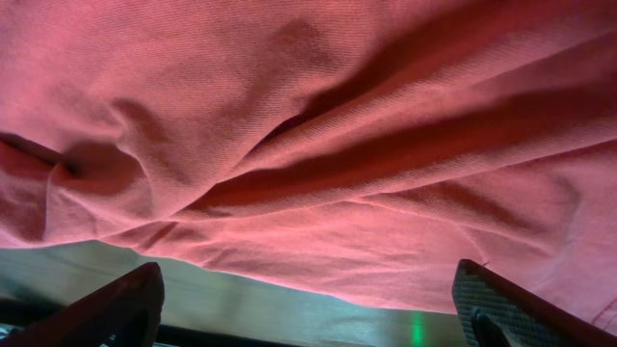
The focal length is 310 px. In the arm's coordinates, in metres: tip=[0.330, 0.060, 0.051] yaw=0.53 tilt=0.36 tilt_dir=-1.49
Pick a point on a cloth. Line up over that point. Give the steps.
Cloth: at (318, 146)
Spot straight below the gripper: (328, 159)
Offset right in the picture ≈ -0.005 m
Offset up in the picture ≈ 0.006 m
Picture right, in the arm's axes = (cos(yaw), sin(yaw)) = (cos(0.53), sin(0.53)) = (0.863, 0.506)
Picture up, in the arm's axes = (-sin(yaw), cos(yaw)) = (-0.506, 0.863)
Move = offset right × picture right + offset up × picture up = -0.005 × (0.863, 0.506) + 0.006 × (-0.506, 0.863) = (-0.007, 0.003) m
Goal = tip + move = (0.330, 0.060) + (-0.007, 0.003) = (0.323, 0.063) m
Distance to move = √((-0.007)² + 0.003²) = 0.008 m
Lined up already (within 0.02 m)? 0.008 < 0.02, so yes
